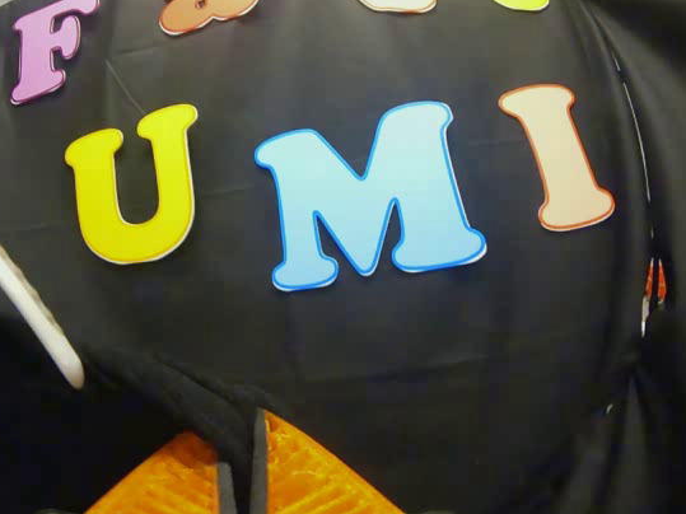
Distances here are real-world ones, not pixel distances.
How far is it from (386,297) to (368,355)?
107mm

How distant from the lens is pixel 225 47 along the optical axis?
674 mm

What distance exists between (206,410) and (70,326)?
2.204 feet

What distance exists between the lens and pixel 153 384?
0.380 feet

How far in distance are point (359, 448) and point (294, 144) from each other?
584mm

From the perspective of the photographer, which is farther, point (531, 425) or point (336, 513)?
point (531, 425)

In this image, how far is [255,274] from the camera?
63.6 cm

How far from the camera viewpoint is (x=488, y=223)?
63.4 centimetres

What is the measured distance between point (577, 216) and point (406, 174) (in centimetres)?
32.0

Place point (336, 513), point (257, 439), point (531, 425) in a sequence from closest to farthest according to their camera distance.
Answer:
point (336, 513) < point (257, 439) < point (531, 425)

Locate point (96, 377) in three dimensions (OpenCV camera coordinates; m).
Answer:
(-0.081, 0.049, 0.115)

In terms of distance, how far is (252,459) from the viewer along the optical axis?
0.10m

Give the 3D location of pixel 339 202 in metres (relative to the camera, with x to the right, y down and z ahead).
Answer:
(-0.004, -0.097, 0.642)

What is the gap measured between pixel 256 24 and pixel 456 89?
1.362ft

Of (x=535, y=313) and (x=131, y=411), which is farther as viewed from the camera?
(x=535, y=313)

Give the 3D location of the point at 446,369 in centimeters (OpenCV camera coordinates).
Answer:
(17.3, 20.2, 62.2)

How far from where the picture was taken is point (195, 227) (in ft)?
2.10

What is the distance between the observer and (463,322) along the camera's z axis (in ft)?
2.06

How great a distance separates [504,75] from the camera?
0.66 meters

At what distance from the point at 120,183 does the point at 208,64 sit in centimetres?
31.5

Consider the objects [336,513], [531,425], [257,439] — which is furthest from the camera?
[531,425]

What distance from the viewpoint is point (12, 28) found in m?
0.64
